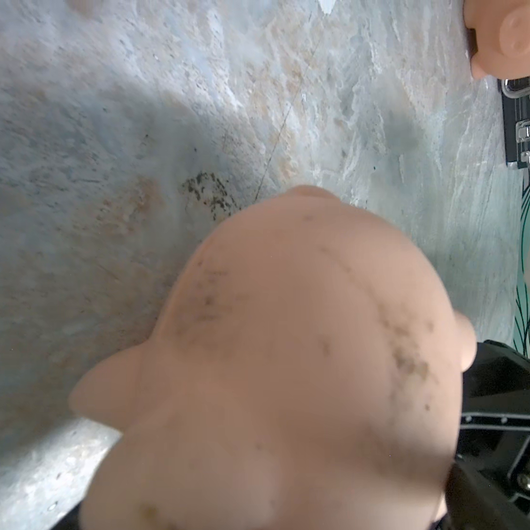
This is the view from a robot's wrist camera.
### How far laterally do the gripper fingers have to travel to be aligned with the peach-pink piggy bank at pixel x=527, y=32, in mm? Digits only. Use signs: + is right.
221

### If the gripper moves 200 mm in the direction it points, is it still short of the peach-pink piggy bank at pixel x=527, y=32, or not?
yes

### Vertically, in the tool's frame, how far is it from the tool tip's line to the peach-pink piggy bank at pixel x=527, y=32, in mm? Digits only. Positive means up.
155

